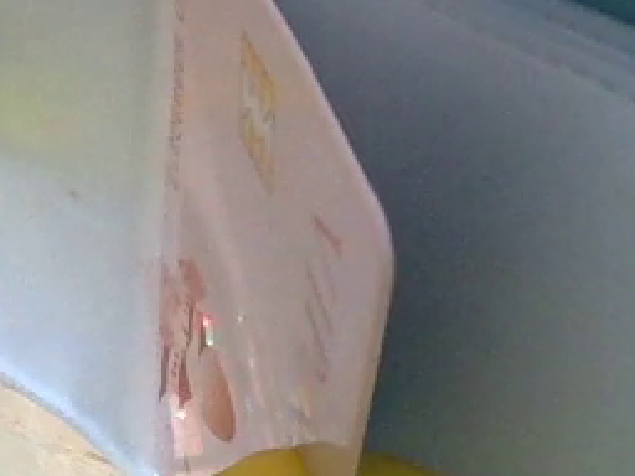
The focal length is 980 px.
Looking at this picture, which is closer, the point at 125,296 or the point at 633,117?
the point at 633,117

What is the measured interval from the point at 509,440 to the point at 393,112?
36 mm

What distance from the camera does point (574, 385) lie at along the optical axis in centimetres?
9.4

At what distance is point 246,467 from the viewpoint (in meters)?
0.089

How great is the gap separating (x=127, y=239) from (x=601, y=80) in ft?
0.214

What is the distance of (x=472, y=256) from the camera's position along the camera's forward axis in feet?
0.309

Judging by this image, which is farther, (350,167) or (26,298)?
(26,298)

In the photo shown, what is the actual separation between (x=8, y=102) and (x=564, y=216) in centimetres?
7.5

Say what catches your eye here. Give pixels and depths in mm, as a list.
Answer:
- thin pinkish-white credit card [274,259]: 89 mm

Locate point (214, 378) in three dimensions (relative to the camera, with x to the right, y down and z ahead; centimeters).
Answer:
(-1.2, 1.5, 11.1)

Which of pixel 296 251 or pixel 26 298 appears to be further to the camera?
pixel 26 298

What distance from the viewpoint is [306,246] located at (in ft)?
0.269

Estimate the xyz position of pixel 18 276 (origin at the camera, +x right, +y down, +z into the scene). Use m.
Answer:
(-0.043, 0.005, 0.143)

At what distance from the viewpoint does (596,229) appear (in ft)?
0.282

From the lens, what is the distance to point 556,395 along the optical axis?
3.78 inches

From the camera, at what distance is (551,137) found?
8.4 centimetres

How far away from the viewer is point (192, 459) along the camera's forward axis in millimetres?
123

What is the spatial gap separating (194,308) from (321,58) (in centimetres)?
3.4
